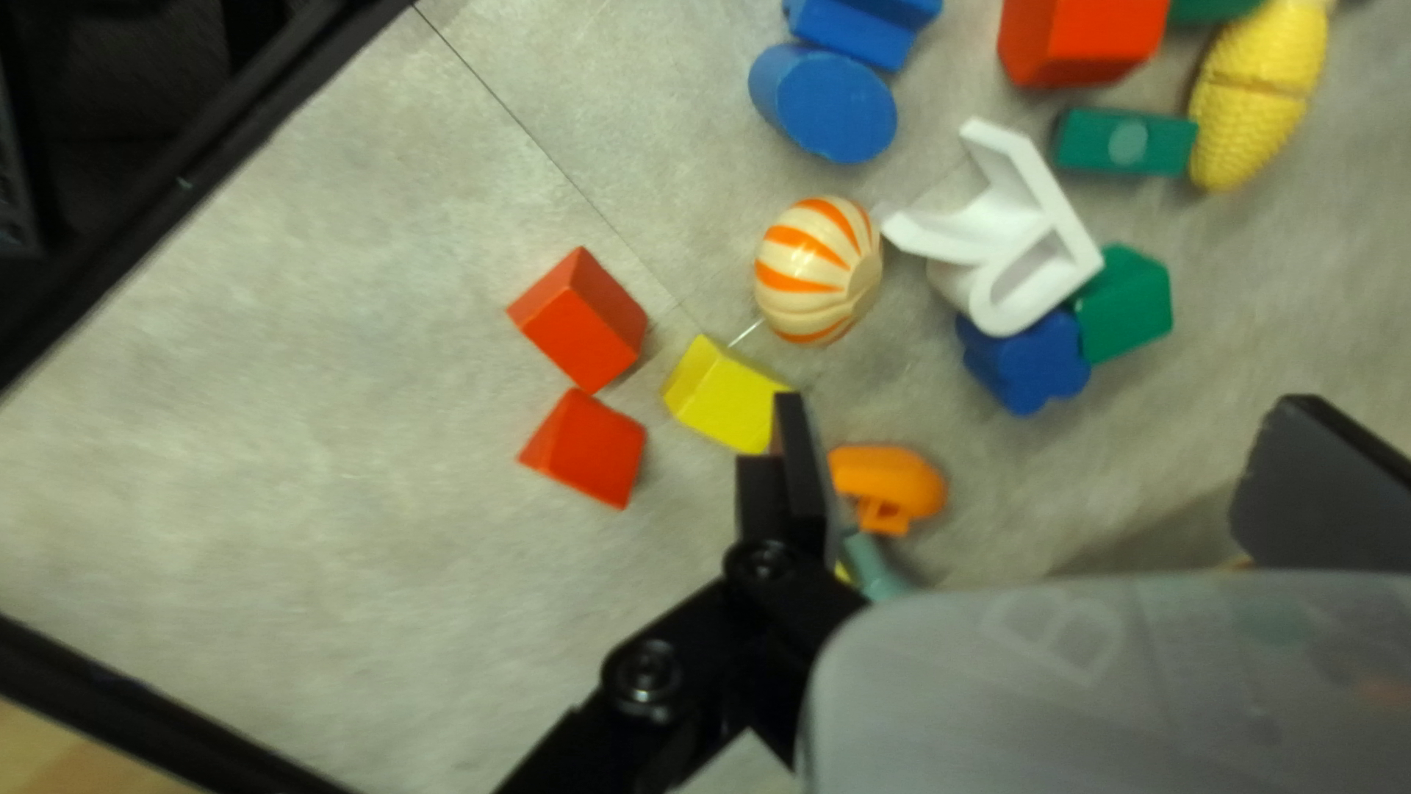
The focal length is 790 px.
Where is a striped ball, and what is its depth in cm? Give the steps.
Position in the image: (816, 272)
Opposite edges: (816, 346), (820, 196)
Span in pixels = √((820 − 816)² + (346 − 196)²) = 150 px
Real span ≈ 5.4 cm
Distance from the camera = focal length × real span / span in pixels = 790 × 5.4 / 150 = 28.4 cm
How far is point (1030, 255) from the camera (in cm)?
31.5
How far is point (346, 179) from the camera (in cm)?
27.8
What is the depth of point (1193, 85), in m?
0.315
